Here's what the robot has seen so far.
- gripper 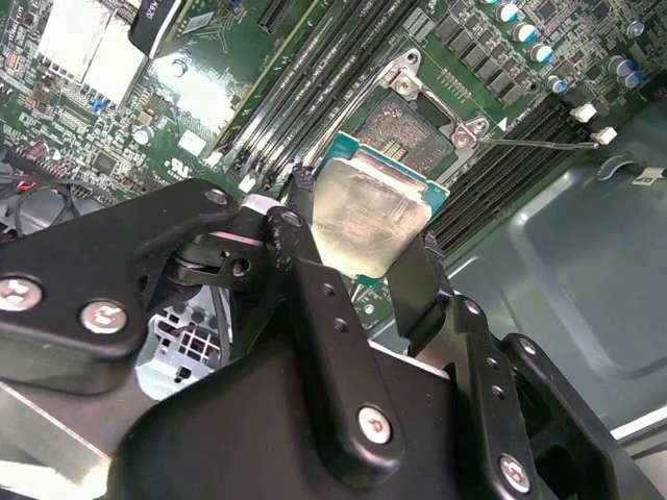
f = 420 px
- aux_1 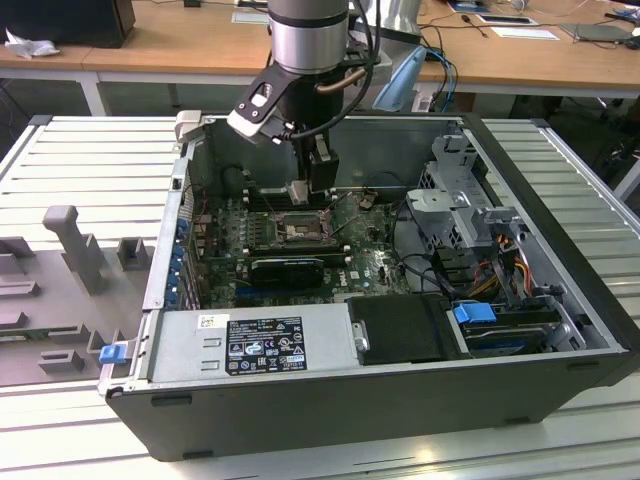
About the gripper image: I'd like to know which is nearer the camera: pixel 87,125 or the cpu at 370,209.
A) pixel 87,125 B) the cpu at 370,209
B) the cpu at 370,209

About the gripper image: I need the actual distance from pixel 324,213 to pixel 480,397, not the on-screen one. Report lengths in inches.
3 inches

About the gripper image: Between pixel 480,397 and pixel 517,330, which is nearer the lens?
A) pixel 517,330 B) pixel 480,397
B) pixel 480,397

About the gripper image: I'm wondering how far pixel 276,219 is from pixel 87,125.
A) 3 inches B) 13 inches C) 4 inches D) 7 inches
D) 7 inches

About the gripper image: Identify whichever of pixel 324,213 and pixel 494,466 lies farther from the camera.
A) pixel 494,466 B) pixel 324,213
B) pixel 324,213

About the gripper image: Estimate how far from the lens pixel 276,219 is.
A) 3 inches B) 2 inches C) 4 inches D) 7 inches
C) 4 inches

